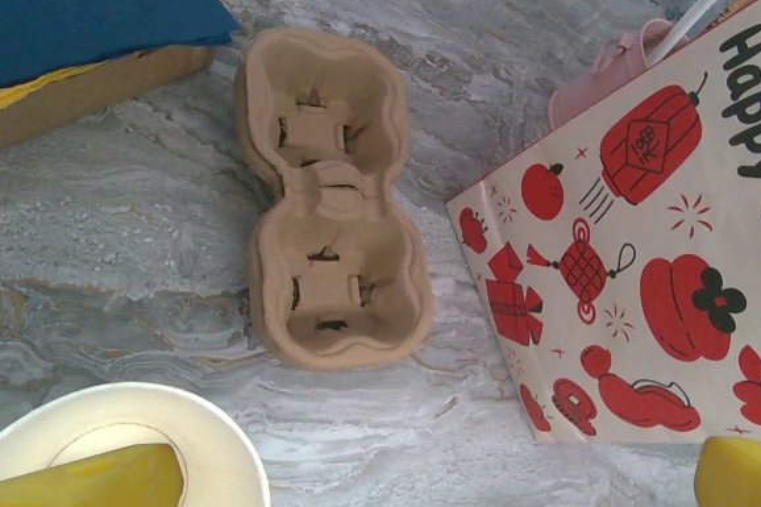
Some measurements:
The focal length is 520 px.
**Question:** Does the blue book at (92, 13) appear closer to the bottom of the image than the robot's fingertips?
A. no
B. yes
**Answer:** A. no

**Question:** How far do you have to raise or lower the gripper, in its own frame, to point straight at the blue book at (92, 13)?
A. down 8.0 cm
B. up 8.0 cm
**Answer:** B. up 8.0 cm

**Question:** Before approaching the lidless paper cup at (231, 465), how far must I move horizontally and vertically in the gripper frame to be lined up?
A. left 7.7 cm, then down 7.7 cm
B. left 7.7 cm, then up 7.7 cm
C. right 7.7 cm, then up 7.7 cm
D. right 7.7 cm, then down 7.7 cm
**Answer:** A. left 7.7 cm, then down 7.7 cm

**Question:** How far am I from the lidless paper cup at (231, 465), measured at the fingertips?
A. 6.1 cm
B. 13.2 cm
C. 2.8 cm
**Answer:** B. 13.2 cm

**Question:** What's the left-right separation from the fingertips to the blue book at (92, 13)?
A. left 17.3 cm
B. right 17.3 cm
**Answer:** A. left 17.3 cm

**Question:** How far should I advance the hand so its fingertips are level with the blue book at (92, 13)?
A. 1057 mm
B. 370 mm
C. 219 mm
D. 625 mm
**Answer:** C. 219 mm

